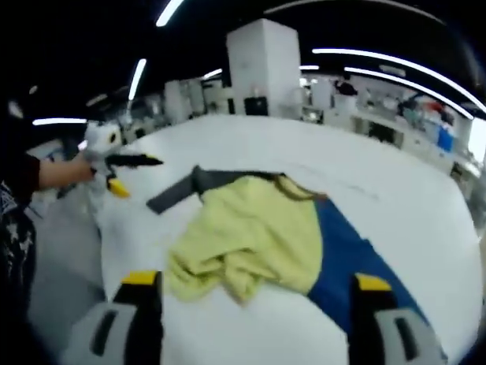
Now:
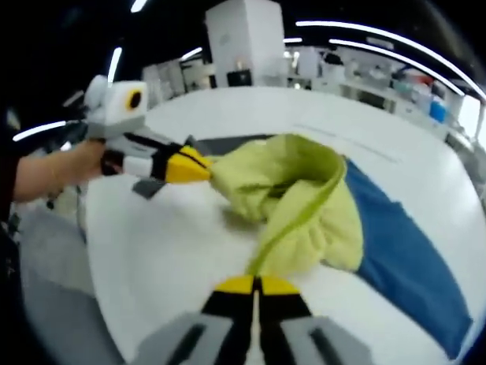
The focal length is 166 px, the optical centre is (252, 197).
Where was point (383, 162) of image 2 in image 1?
[365, 201]
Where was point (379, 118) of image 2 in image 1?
[380, 155]
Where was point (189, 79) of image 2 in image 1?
[209, 99]
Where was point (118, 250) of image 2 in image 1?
[128, 251]
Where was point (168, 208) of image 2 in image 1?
[172, 225]
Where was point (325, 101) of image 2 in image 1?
[328, 136]
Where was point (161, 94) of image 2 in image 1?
[182, 111]
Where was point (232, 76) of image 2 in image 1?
[249, 101]
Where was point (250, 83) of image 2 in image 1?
[266, 112]
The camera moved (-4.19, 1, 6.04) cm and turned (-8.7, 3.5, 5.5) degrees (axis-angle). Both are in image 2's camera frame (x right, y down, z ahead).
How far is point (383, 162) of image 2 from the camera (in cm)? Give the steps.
Match in image 1: (365, 201)
Lens distortion: too large to triangulate
Depth ≈ 26.8 cm
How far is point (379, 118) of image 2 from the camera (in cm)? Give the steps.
Match in image 1: (380, 155)
Lens distortion: too large to triangulate
Depth ≈ 48.1 cm
